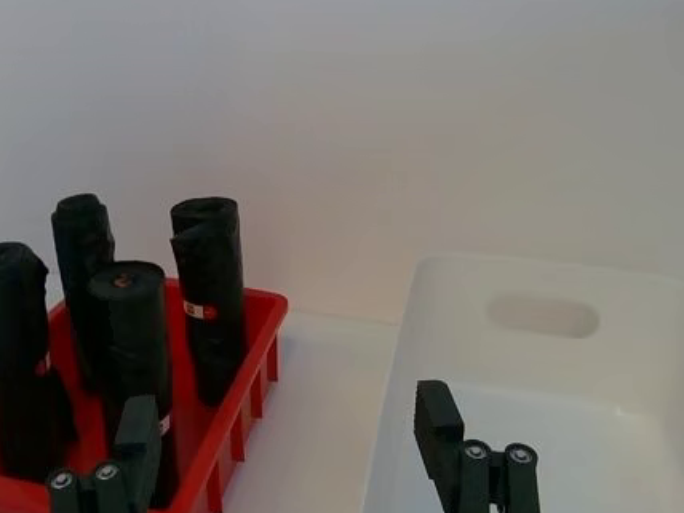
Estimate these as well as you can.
The camera sees the surface at <167, 144> at a depth of 58 cm.
In this image, the depth of the surface at <453, 184> is roughly 54 cm.
In camera coordinates, the surface at <430, 483> has a depth of 43 cm.
